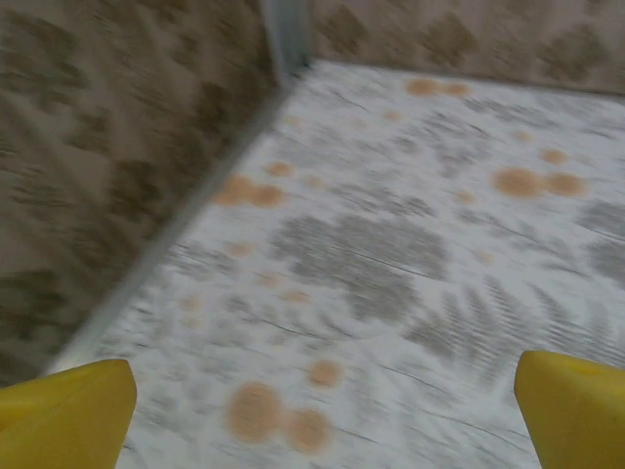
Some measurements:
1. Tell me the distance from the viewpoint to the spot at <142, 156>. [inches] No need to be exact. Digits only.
15
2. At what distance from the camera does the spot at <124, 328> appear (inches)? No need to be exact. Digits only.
12
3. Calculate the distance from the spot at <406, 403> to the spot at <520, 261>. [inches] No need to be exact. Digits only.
6
